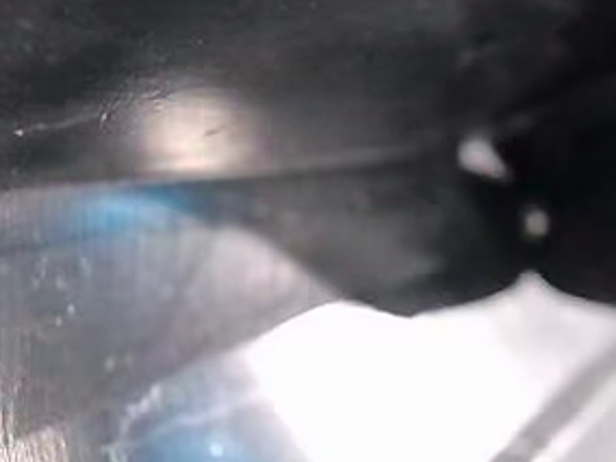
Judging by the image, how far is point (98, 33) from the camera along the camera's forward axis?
59mm

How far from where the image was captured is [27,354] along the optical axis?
0.07 m

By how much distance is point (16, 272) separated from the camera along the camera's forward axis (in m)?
0.07

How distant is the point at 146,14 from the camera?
5.9cm
